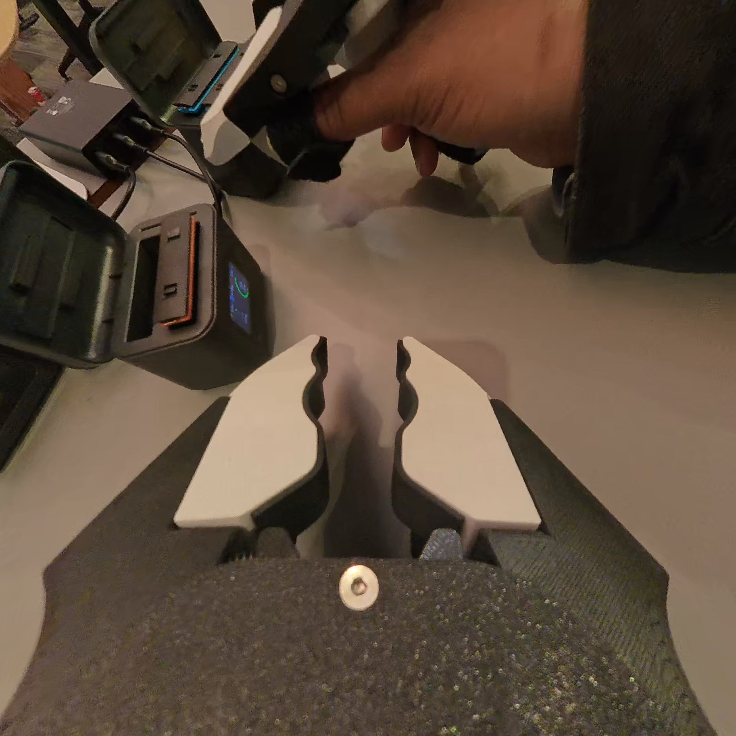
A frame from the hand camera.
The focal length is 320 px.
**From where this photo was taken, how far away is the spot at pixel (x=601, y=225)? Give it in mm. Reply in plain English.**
Close to 130 mm.

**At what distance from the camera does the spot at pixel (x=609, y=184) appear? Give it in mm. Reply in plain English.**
Depth: 116 mm.

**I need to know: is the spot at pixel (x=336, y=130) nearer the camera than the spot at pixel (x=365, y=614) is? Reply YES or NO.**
NO

